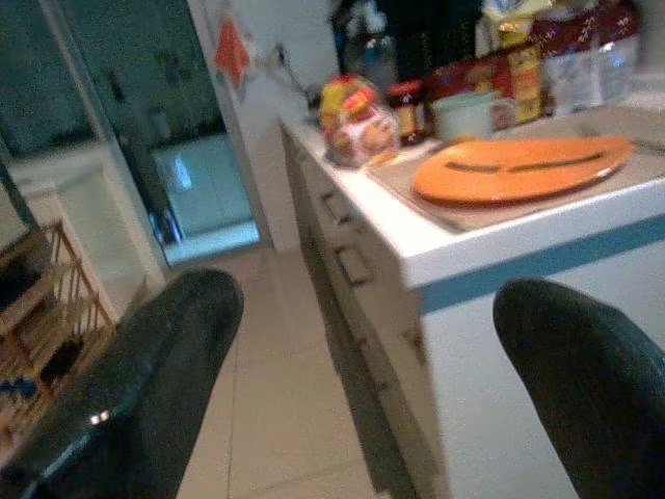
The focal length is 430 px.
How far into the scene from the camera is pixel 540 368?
8.4 centimetres

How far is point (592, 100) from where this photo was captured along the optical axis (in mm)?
744

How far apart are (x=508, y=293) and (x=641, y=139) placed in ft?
1.895

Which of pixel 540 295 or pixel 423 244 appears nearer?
pixel 540 295

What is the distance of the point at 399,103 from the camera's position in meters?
0.761

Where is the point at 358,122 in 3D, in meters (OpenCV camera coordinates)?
(0.036, -0.208, 0.695)

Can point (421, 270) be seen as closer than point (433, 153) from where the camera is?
Yes

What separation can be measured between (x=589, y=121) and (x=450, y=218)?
412mm

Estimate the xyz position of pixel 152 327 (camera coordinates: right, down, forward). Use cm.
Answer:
(-3.1, 1.3, 7.0)

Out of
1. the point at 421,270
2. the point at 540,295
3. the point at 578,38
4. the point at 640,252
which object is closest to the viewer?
the point at 540,295

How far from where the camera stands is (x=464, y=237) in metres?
0.384

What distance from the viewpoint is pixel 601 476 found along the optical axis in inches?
2.64

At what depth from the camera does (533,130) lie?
2.298 feet

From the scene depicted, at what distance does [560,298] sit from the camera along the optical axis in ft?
0.269

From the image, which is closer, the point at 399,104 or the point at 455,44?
the point at 399,104

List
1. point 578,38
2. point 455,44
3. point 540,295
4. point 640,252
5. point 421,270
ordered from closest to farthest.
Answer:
point 540,295
point 421,270
point 640,252
point 578,38
point 455,44

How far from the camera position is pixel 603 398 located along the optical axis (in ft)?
0.215

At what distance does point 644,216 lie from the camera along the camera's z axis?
419 millimetres

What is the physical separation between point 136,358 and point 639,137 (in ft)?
2.153

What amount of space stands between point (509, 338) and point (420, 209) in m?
0.390

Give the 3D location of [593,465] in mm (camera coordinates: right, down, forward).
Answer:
(42, 35, 69)

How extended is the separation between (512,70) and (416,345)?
20.45 inches

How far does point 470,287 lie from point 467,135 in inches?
11.35
